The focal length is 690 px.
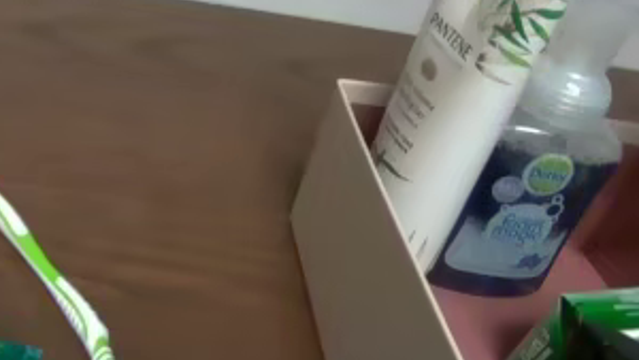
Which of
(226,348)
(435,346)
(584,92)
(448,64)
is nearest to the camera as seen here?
(435,346)

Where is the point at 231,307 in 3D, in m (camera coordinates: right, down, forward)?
(-0.043, 0.060, 0.332)

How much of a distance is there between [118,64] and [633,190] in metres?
0.33

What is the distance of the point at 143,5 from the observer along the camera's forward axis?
1.849ft

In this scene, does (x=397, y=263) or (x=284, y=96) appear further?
(x=284, y=96)

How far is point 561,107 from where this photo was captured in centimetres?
33.2

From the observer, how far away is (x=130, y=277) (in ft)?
1.07

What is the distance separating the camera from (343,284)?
12.22 inches

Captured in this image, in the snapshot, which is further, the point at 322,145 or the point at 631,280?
the point at 631,280

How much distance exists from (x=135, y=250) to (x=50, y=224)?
4.5cm

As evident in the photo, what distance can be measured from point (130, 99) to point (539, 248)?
26.0 centimetres

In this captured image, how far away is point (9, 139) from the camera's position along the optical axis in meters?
0.38

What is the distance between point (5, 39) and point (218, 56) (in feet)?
0.52

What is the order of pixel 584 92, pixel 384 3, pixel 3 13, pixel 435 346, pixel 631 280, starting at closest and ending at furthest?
1. pixel 435 346
2. pixel 584 92
3. pixel 631 280
4. pixel 3 13
5. pixel 384 3

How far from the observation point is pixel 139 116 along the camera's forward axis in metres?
0.43

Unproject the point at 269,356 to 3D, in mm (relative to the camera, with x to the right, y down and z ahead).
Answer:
(-24, 78, 317)

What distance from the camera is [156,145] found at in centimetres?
41.4

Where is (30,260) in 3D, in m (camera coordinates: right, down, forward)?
(-0.134, 0.038, 0.308)

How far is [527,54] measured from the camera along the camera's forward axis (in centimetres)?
26.7

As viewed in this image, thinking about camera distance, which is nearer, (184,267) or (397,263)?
(397,263)

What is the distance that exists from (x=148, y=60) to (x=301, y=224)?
7.78 inches

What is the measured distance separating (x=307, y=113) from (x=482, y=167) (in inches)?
8.05

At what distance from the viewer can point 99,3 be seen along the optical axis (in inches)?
21.42
